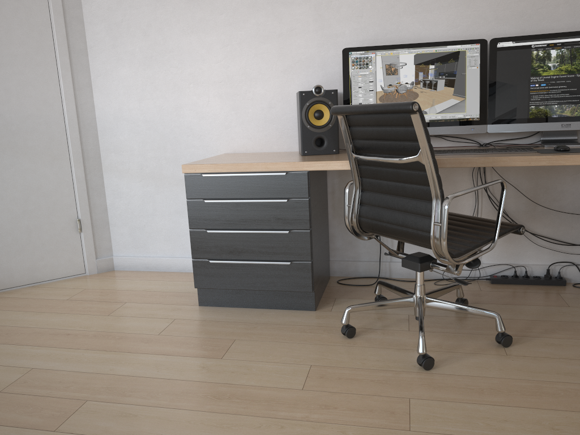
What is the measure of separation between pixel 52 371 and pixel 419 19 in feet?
7.86

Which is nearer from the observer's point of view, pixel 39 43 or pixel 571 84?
pixel 571 84

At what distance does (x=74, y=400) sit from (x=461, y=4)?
2.52 m

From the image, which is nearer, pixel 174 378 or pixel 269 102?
pixel 174 378

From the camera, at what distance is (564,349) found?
200 cm

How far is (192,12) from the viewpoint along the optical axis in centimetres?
287

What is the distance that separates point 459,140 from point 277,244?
3.77 ft

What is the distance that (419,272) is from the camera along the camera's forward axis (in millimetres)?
2147

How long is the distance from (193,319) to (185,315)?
0.28ft

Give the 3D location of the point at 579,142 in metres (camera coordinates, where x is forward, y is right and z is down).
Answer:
(2.58, 1.49, -0.38)

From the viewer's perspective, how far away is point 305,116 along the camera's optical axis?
8.42 feet

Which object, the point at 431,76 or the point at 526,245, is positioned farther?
the point at 526,245

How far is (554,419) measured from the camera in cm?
157

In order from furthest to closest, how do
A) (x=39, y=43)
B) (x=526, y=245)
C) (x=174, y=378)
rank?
(x=39, y=43) → (x=526, y=245) → (x=174, y=378)

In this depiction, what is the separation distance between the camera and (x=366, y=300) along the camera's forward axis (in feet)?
8.56

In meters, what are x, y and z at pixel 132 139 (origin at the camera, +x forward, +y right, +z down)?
(3.13, -0.98, -0.49)

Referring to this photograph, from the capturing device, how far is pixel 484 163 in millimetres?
2139

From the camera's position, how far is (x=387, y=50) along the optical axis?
255 cm

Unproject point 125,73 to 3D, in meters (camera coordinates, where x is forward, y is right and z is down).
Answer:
(3.04, -1.00, -0.87)

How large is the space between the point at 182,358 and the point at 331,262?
3.91 feet

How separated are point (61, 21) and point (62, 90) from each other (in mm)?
394

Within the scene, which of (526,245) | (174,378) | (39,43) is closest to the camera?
(174,378)

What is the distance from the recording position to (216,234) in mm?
2486
